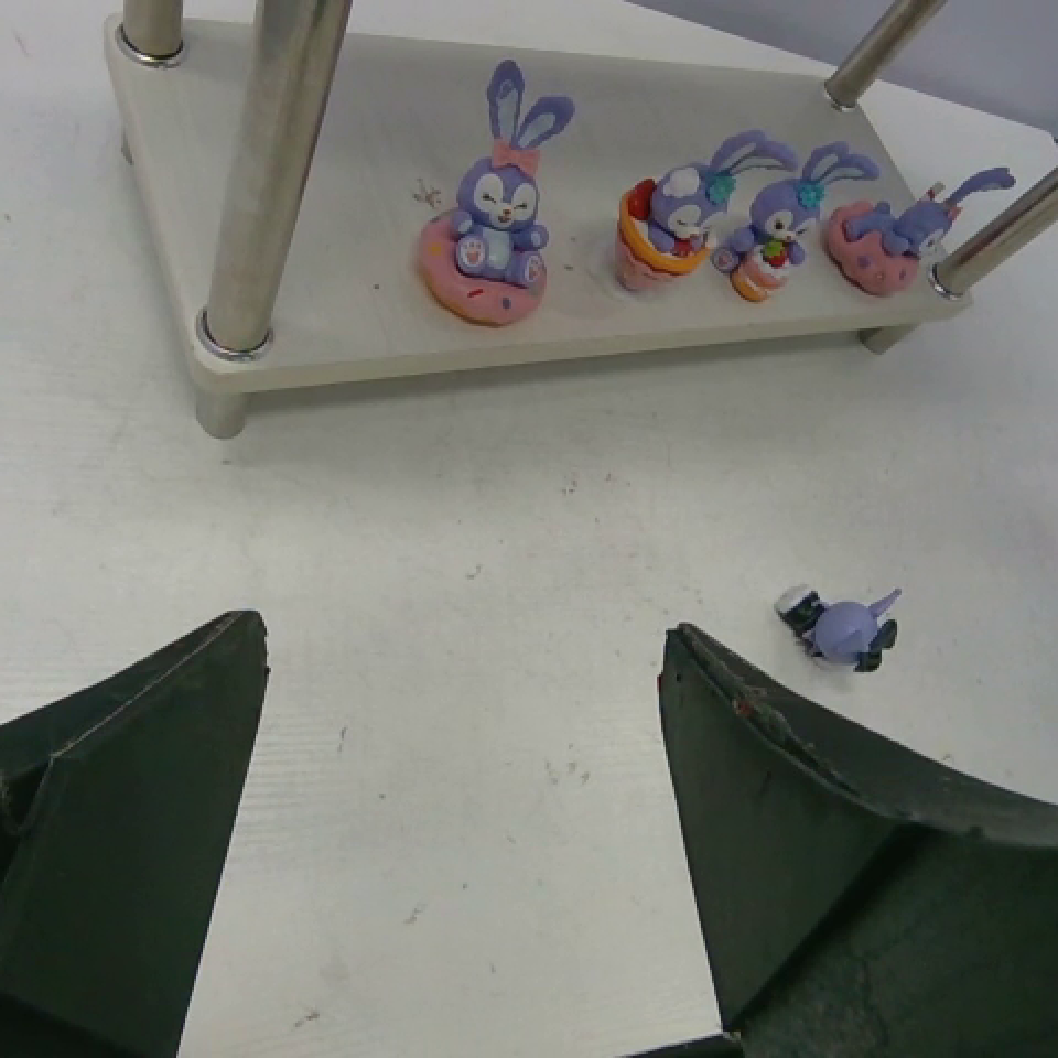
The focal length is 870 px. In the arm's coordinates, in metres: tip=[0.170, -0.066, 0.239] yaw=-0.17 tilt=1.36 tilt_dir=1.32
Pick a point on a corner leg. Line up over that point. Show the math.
Corner leg: pixel (221, 413)
Going straight down, the gripper lands at: (266, 820)
Offset right in the picture ≈ -0.045 m
Offset up in the picture ≈ 0.165 m
Picture right, in the arm's axes = (cos(yaw), sin(yaw)) = (cos(-0.17), sin(-0.17)) = (0.986, -0.169)
Picture up, in the arm's axes = (-sin(yaw), cos(yaw)) = (0.169, 0.986)
Move = offset right × picture right + offset up × picture up = -0.045 × (0.986, -0.169) + 0.165 × (0.169, 0.986) = (-0.016, 0.170) m
Target = tip + move = (0.170, -0.066) + (-0.016, 0.170) = (0.154, 0.104) m
Length of the move = √((-0.016)² + 0.170²) = 0.171 m
Already lined up (within 0.02 m)? 0.171 ≥ 0.02, so no
